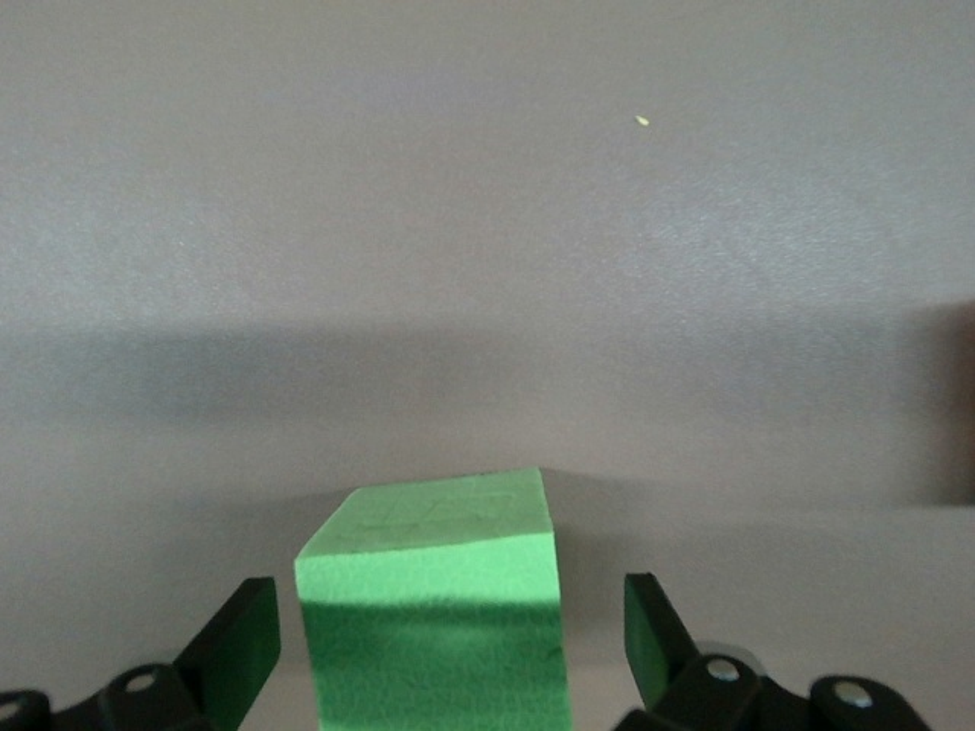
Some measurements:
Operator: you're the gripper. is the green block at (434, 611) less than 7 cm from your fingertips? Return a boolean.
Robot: true
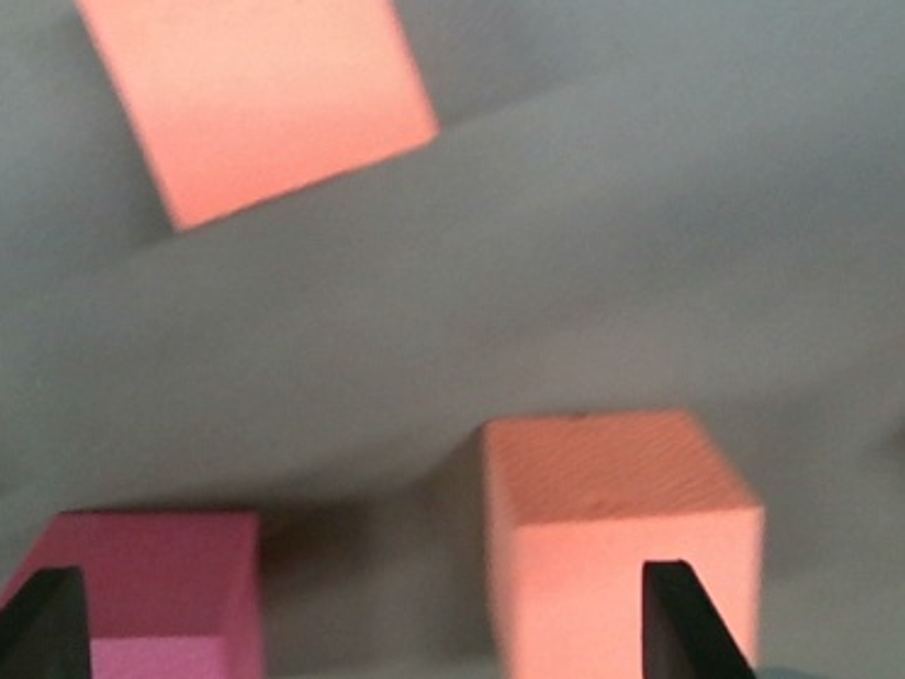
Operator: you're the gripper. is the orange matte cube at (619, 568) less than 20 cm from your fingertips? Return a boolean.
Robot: true
